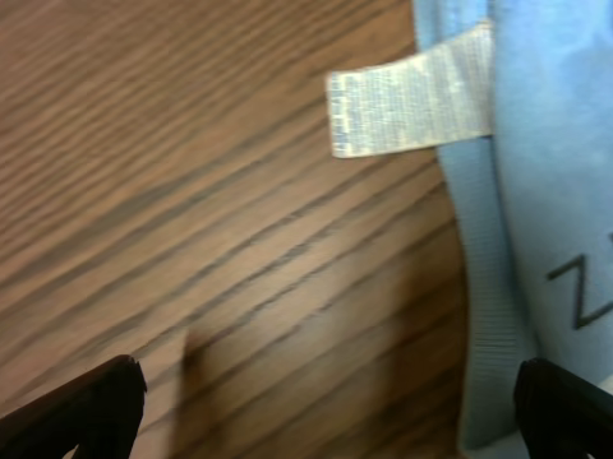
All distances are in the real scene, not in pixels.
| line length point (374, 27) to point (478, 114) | 4.2 centimetres |
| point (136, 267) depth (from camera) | 12.6 centimetres |
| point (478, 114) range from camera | 11.2 centimetres |
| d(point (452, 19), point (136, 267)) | 11.7 centimetres |
